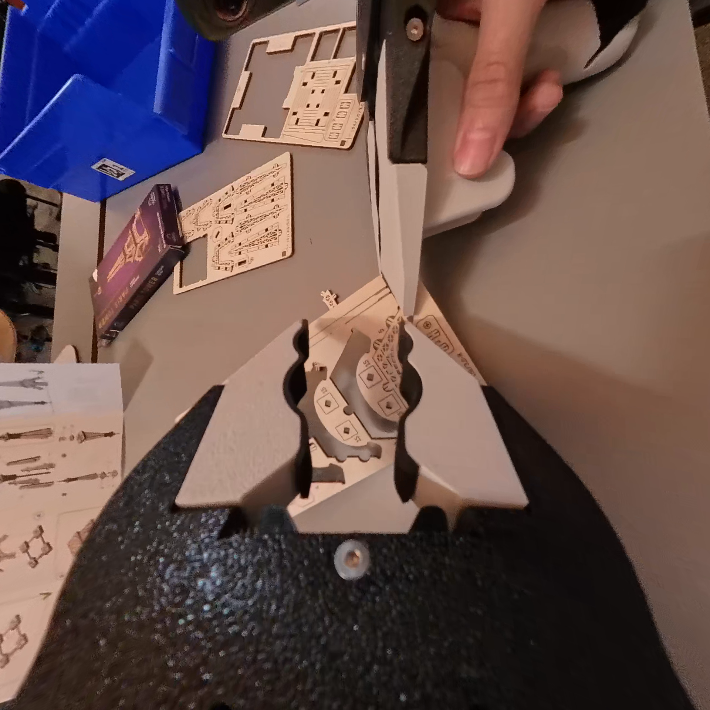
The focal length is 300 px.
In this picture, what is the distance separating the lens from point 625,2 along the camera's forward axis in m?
0.12

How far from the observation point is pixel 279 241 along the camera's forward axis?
245 mm

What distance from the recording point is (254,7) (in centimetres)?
13.5

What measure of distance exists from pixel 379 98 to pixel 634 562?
221 millimetres

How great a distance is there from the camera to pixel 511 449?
7.4 centimetres

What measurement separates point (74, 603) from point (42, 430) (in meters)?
0.40

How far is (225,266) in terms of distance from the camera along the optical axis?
279 millimetres

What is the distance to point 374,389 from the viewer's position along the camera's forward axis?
16.2 centimetres

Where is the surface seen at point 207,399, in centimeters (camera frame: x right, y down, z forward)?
(-4.4, 1.3, 8.9)

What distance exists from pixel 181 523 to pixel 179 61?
15.35 inches

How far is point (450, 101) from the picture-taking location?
0.396 ft

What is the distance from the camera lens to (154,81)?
0.38 metres

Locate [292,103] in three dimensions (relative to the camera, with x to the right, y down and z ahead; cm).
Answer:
(-5.2, -21.1, 25.0)

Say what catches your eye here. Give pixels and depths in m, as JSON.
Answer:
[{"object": "dark purple box", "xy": [134, 261], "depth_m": 0.335}, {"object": "paper instruction sheet", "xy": [57, 442], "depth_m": 0.322}, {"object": "grey table", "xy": [576, 345], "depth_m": 0.143}, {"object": "blue bin", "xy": [96, 115], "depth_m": 0.266}]

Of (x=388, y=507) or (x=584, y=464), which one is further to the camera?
(x=388, y=507)

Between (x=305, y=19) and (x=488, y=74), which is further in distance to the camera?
(x=305, y=19)

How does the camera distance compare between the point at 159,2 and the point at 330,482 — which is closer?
the point at 330,482

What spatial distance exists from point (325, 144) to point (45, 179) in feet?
1.33
